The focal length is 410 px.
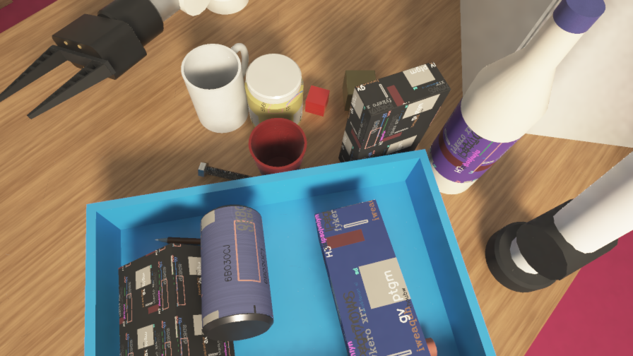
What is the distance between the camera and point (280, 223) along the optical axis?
1.765 ft

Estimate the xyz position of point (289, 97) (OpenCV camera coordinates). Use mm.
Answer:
(-34, -100, 516)

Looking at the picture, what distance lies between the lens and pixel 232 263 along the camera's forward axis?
1.272 ft

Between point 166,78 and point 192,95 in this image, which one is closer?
point 192,95

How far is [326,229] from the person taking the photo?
457 mm

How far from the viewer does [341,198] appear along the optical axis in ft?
1.826

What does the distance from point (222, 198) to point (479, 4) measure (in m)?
0.472

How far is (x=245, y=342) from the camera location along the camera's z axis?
0.479 metres

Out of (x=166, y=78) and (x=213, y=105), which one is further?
(x=166, y=78)

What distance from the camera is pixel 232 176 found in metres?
0.549

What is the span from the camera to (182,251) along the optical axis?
418 millimetres

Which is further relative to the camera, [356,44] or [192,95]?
[356,44]

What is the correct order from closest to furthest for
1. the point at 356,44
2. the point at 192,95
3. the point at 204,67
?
1. the point at 192,95
2. the point at 204,67
3. the point at 356,44

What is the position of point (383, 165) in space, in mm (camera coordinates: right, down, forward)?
(82, -15, 506)

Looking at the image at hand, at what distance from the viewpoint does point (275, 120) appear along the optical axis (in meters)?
0.507

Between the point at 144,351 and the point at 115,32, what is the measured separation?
0.364m

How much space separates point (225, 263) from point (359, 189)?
0.774 ft

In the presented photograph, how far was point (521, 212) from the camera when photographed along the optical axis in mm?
566

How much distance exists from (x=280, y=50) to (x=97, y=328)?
458 mm

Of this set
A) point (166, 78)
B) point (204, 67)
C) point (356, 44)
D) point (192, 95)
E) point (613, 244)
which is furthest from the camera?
point (356, 44)

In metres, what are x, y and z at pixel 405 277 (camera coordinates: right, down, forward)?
(0.111, 0.125, 0.519)

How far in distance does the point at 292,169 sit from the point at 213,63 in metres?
0.191

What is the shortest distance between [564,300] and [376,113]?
1.136 m
